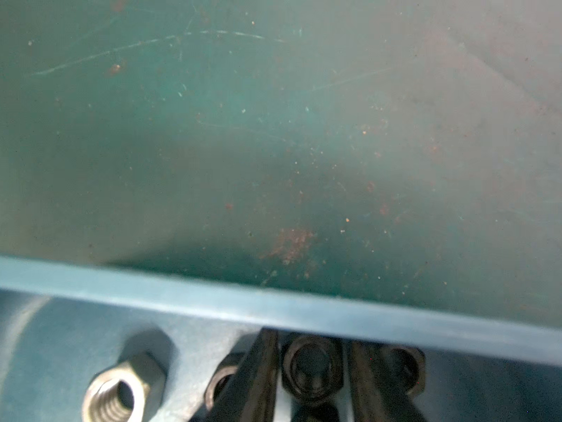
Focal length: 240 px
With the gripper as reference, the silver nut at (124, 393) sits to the left.
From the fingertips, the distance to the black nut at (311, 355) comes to seven millimetres.
